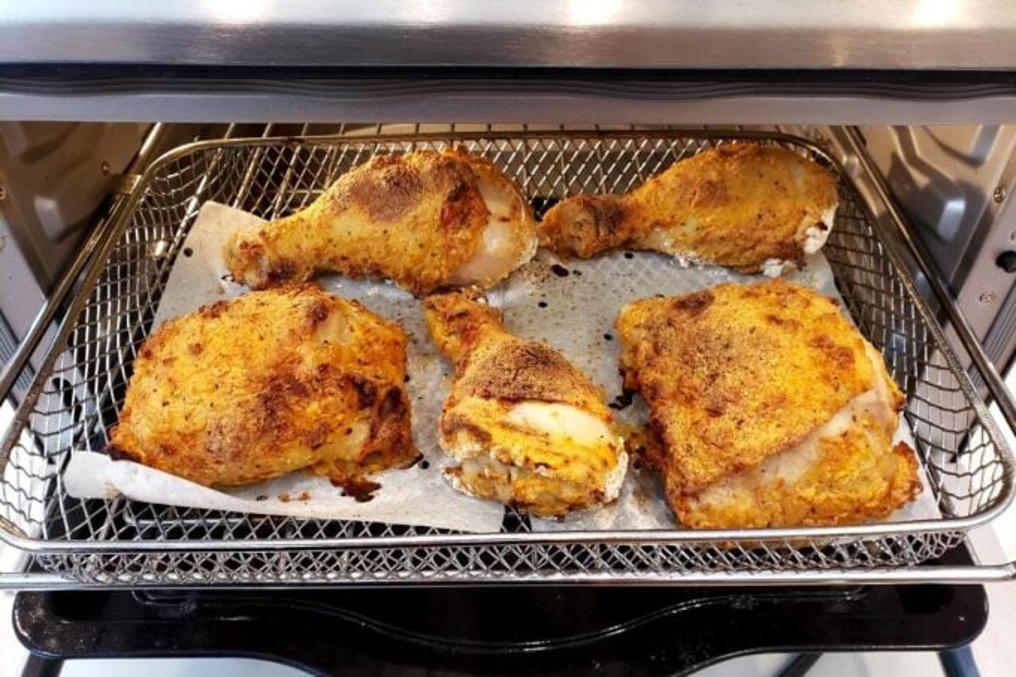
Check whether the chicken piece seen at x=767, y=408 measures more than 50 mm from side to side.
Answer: yes
